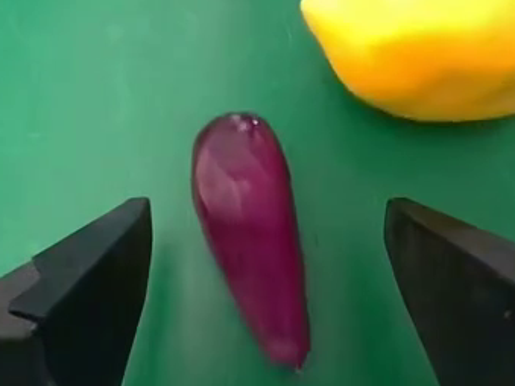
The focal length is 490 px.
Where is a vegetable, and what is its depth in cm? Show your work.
Pixel: (252, 231)
Endpoints: (230, 115), (269, 358)
Size in pixels = √((269 - 230)² + (358 - 115)²) = 246 px
Real size ≈ 5.6 cm
Distance from the camera = focal length · real size / size in pixels = 490 · 5.6 / 246 = 11.2 cm
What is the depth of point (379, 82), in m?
0.115
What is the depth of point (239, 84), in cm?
14.7
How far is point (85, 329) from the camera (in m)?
0.072
